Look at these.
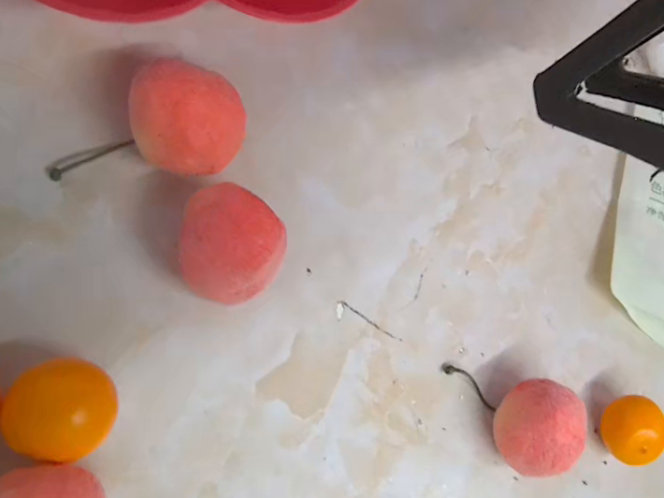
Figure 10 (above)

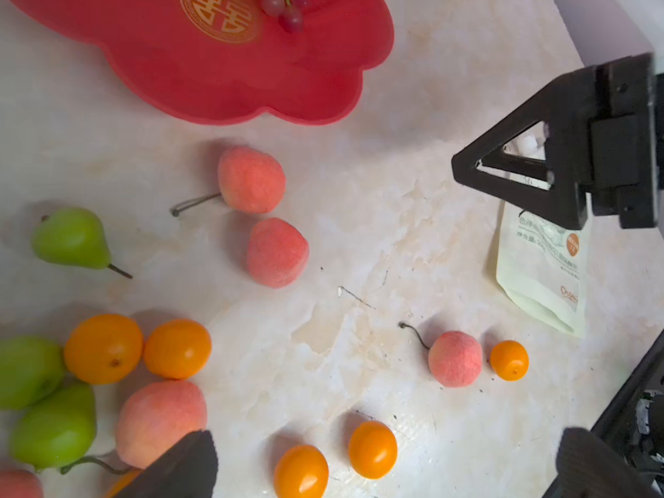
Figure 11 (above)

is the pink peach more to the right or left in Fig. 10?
Right
